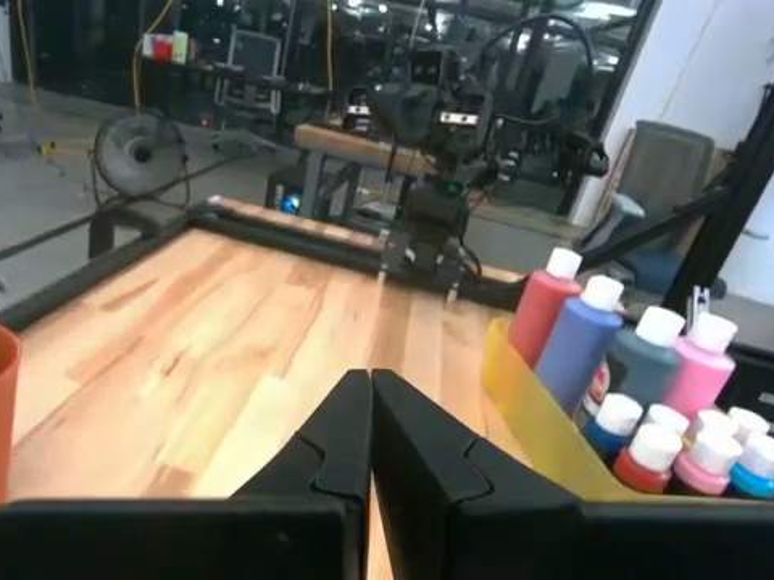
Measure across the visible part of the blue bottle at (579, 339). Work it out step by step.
True size ≈ 11.1 cm
Edges: (551, 393), (611, 280)
Apparent size = √((611 − 551)² + (393 − 280)²) = 128 px
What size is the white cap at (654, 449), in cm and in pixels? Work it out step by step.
True size ≈ 3.1 cm
Edges: (645, 468), (664, 429)
Apparent size = √((664 − 645)² + (468 − 429)²) = 43 px
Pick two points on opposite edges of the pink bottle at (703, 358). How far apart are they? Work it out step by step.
True size ≈ 8.0 cm
Edges: (675, 408), (725, 319)
Apparent size = √((725 − 675)² + (408 − 319)²) = 102 px
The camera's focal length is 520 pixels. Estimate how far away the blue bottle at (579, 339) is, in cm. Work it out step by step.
Depth = focal length × true size ÷ apparent size = 520 × 11.1 ÷ 128 = 45.1 cm
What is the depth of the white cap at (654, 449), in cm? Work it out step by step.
Depth = focal length × true size ÷ apparent size = 520 × 3.1 ÷ 43 = 37.5 cm
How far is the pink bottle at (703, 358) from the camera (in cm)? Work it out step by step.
Depth = focal length × true size ÷ apparent size = 520 × 8.0 ÷ 102 = 40.8 cm
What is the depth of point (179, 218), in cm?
81.1
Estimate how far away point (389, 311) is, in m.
0.698
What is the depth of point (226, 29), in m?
4.336
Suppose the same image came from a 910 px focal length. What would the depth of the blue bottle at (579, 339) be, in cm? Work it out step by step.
Depth = focal length × true size ÷ apparent size = 910 × 11.1 ÷ 128 = 78.9 cm
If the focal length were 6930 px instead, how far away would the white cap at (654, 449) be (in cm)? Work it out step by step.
Depth = focal length × true size ÷ apparent size = 6930 × 3.1 ÷ 43 = 499.6 cm
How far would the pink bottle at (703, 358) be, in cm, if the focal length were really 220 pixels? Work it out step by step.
Depth = focal length × true size ÷ apparent size = 220 × 8.0 ÷ 102 = 17.3 cm
